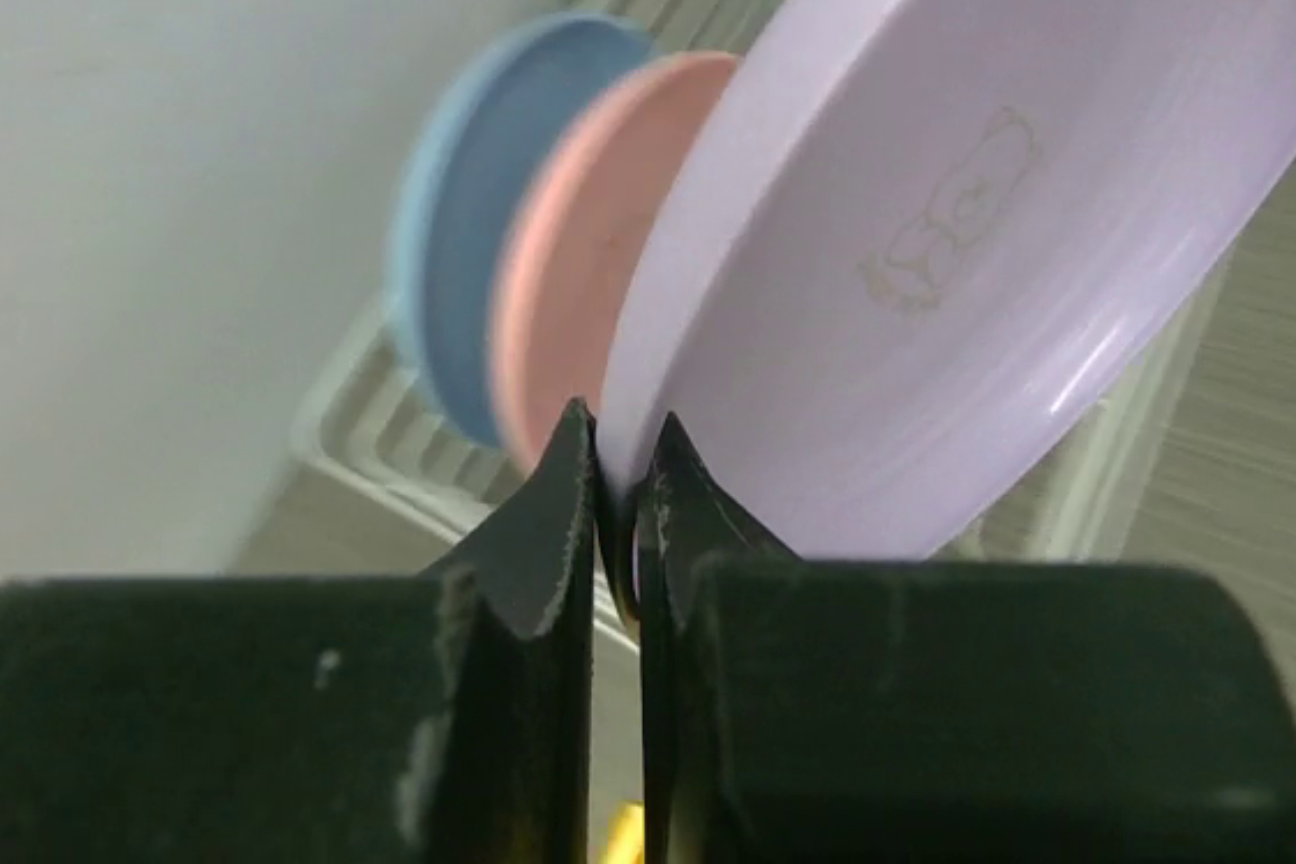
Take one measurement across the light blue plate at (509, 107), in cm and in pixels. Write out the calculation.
Real size ≈ 15.6 cm
Edge pixels: (421, 383), (569, 14)
Apparent size = √((569 − 421)² + (383 − 14)²) = 398 px
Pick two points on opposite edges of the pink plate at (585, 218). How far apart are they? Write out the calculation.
Real size ≈ 14.6 cm
Edge pixels: (504, 437), (659, 62)
Apparent size = √((659 − 504)² + (437 − 62)²) = 406 px
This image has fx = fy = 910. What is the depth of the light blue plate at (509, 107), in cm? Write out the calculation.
Depth = focal length × real size ÷ apparent size = 910 × 15.6 ÷ 398 = 35.7 cm
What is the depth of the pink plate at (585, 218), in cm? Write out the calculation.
Depth = focal length × real size ÷ apparent size = 910 × 14.6 ÷ 406 = 32.7 cm
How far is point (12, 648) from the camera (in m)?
0.03
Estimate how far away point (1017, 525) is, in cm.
40.2
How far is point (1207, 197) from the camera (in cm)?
20.9
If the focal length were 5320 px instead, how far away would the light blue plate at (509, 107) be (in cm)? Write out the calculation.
Depth = focal length × real size ÷ apparent size = 5320 × 15.6 ÷ 398 = 208.5 cm
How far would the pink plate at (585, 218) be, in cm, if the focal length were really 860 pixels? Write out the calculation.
Depth = focal length × real size ÷ apparent size = 860 × 14.6 ÷ 406 = 30.9 cm
